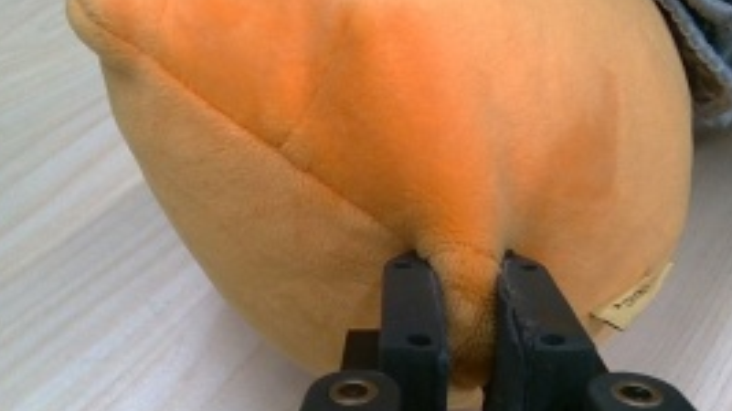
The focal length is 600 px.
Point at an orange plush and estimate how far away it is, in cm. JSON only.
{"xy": [385, 100], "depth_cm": 9.1}
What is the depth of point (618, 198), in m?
0.114
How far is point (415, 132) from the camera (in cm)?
9.1
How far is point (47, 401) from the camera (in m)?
0.164
